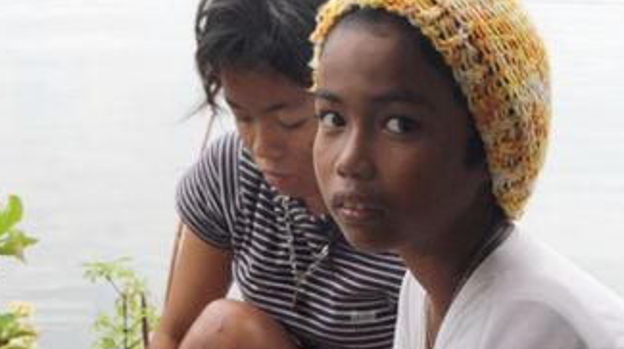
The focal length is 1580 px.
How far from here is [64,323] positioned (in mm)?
4102

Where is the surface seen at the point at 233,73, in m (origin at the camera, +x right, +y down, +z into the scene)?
(-0.11, -0.14, 2.19)

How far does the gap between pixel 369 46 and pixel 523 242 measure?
0.26 meters

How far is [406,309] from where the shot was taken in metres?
1.86

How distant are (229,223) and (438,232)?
966 millimetres

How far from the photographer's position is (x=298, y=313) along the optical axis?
2.47m

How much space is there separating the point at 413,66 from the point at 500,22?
0.10m

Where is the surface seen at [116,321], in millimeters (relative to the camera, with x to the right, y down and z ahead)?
(-396, 297, 3195)

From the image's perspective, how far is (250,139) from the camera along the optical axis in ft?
7.34

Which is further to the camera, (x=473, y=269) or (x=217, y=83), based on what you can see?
(x=217, y=83)

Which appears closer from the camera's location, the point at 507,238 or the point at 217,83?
the point at 507,238

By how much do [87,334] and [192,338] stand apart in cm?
165

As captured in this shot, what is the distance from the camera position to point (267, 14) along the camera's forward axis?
7.11 ft

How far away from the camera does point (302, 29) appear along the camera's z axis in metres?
2.15

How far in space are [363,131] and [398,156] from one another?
0.05 meters

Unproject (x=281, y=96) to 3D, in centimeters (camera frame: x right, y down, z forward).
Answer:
(-4, -11, 218)

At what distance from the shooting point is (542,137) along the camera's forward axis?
63.9 inches

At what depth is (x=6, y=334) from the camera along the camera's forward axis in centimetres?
272

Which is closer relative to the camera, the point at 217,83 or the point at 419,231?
the point at 419,231

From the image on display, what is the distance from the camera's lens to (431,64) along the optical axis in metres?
1.56

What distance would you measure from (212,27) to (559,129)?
4.12 metres
